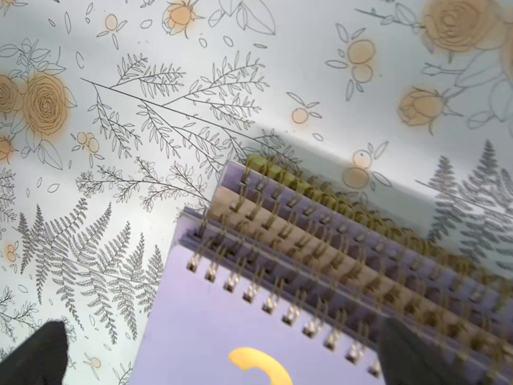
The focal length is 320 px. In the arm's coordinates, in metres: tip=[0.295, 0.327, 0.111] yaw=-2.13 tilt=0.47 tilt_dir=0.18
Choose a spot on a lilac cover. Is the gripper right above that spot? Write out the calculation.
Lilac cover: pixel (204, 322)
Going straight down, the gripper lands at: (245, 283)
Gap right in the image: about -0.017 m
Gap up in the image: about -0.020 m
Image right, in the arm's axes = (cos(yaw), sin(yaw)) = (cos(-2.13), sin(-2.13)) = (-0.531, -0.848)
Image up, in the arm's axes = (-sin(yaw), cos(yaw)) = (0.848, -0.531)
Move = gap right * image right + gap up * image up = -0.017 * (-0.531, -0.848) + (-0.020) * (0.848, -0.531) = (-0.008, 0.025) m
New position = tip + move = (0.295, 0.327) + (-0.008, 0.025) = (0.287, 0.352) m
Distance to move = sqrt((-0.008)^2 + 0.025^2) = 0.026 m
Lined up (within 0.02 m)? 0.026 >= 0.02, so no
